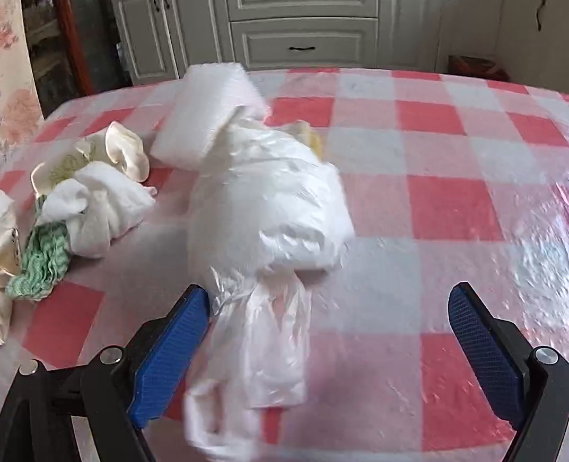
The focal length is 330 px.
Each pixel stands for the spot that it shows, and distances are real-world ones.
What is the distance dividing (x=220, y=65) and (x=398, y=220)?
17.1 centimetres

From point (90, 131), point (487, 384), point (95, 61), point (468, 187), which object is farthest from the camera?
point (95, 61)

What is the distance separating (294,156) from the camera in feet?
0.471

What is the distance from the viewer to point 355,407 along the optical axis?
11.9 cm

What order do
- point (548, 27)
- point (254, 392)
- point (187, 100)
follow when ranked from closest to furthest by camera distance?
point (254, 392), point (187, 100), point (548, 27)

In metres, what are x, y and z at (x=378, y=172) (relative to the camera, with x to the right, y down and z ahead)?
(0.063, -0.039, 0.211)

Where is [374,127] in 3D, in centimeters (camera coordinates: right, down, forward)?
(7.2, -8.4, 24.9)

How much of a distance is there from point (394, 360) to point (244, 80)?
8.33 inches

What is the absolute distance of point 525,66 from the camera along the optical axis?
875 mm

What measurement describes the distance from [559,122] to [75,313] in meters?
0.444

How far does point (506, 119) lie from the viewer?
0.798ft

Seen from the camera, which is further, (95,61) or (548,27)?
(95,61)

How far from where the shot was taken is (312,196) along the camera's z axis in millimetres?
135

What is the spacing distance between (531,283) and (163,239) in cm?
21.6

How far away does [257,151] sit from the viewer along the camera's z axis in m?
0.140

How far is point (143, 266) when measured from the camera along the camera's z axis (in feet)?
0.599

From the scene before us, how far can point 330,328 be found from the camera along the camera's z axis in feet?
0.476

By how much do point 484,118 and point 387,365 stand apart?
241 millimetres

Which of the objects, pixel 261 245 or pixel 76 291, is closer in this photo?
pixel 261 245

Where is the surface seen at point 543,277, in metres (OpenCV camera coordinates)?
(0.141, 0.030, 0.138)

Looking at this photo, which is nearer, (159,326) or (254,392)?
(159,326)

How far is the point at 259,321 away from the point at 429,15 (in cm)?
156.1

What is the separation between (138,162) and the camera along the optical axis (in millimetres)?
228
